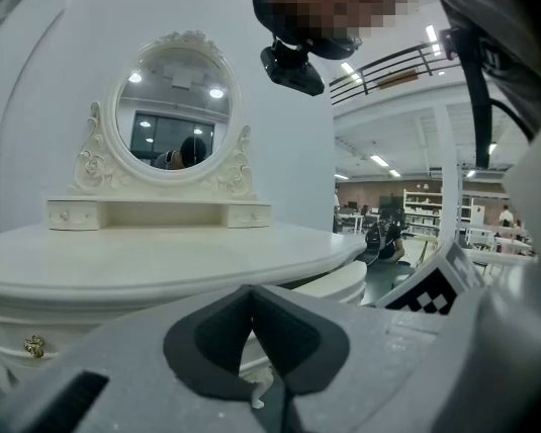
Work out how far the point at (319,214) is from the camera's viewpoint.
About 93.2 cm.

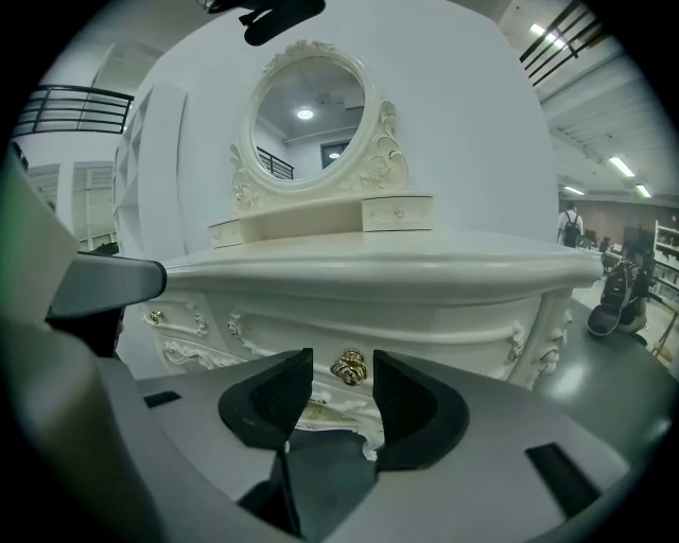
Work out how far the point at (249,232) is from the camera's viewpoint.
About 47.5 cm.

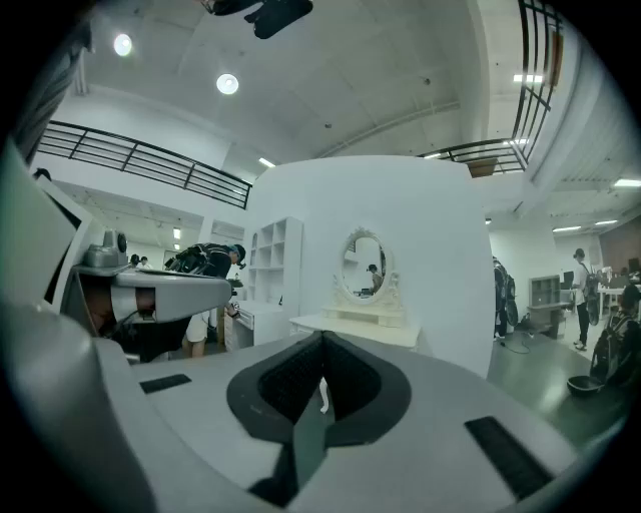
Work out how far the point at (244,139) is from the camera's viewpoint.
About 343.7 cm.

